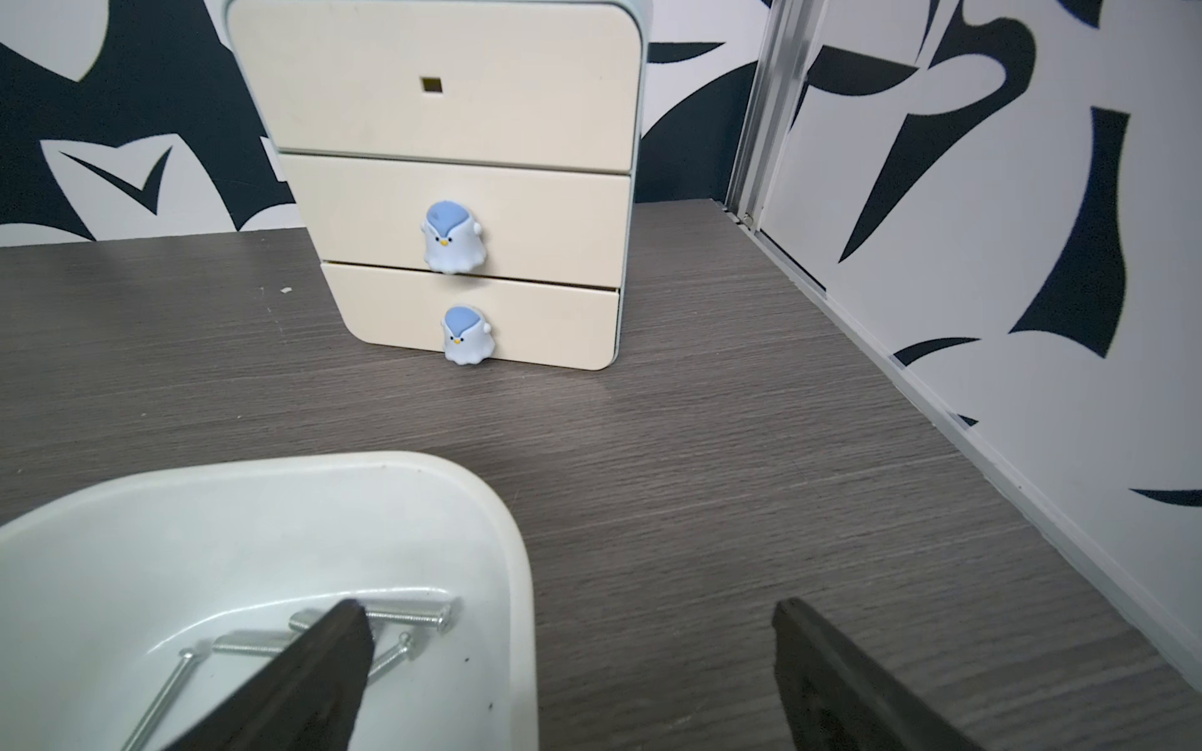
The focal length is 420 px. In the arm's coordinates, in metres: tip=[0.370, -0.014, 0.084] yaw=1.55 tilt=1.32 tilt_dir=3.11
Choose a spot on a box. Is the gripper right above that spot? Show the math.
Box: pixel (455, 195)
Going straight down, the gripper lands at: (577, 711)
Offset right in the image ≈ -0.062 m
Offset up in the image ≈ 0.167 m
Image right, in the arm's axes = (cos(yaw), sin(yaw)) = (cos(1.55), sin(1.55)) = (0.021, 1.000)
Image up, in the arm's axes = (-sin(yaw), cos(yaw)) = (-1.000, 0.021)
Move = offset right × image right + offset up × image up = -0.062 × (0.021, 1.000) + 0.167 × (-1.000, 0.021) = (-0.168, -0.058) m
Target = tip + move = (0.370, -0.014) + (-0.168, -0.058) = (0.202, -0.072) m
Distance to move = √((-0.168)² + (-0.058)²) = 0.178 m
Lined up (within 0.02 m)? 0.178 ≥ 0.02, so no
